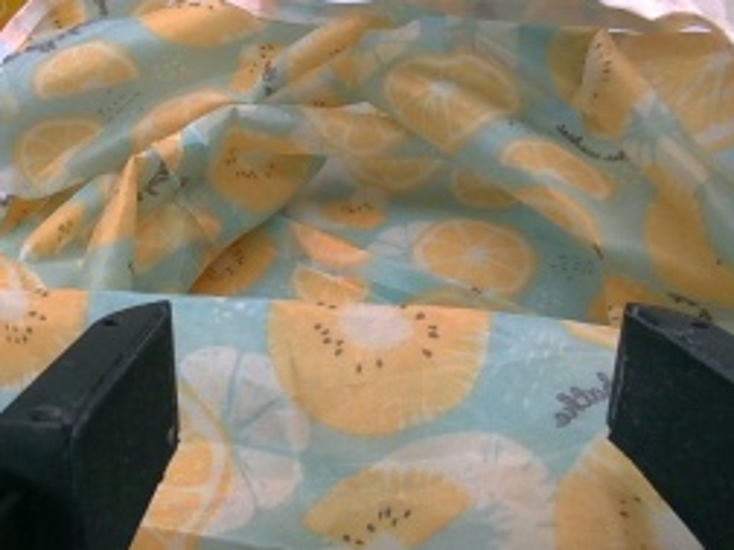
Please tell me whether the spot at (359, 283) or the spot at (313, 510) is farther from the camera.
Options: the spot at (359, 283) | the spot at (313, 510)
-> the spot at (359, 283)
Of the spot at (464, 208) and the spot at (581, 155), which sits deeper in the scene?
Options: the spot at (581, 155) | the spot at (464, 208)
-> the spot at (464, 208)
Which is the more faraway one, the spot at (368, 443) or the orange-print cloth bag at (406, 242)?
Options: the orange-print cloth bag at (406, 242) | the spot at (368, 443)
-> the orange-print cloth bag at (406, 242)
Give me the range from the camera to the spot at (94, 519).
Options: 11.7 centimeters | 20.3 centimeters | 6.7 centimeters
-> 6.7 centimeters
Given 6 centimeters, is the spot at (715, 388) nearer the camera than that?
Options: Yes | No
-> No
what is distance between the spot at (464, 208) and the orange-print cloth bag at (406, 242)
Options: 3.2 centimeters | 1.6 centimeters
-> 3.2 centimeters
I want to know how far the spot at (313, 510) is from the spot at (581, 155).
Options: 20.3 centimeters | 12.8 centimeters
-> 12.8 centimeters
Kindly provide the distance between the spot at (715, 388) and the spot at (359, 283).
Options: 18.5 centimeters | 10.7 centimeters
-> 18.5 centimeters
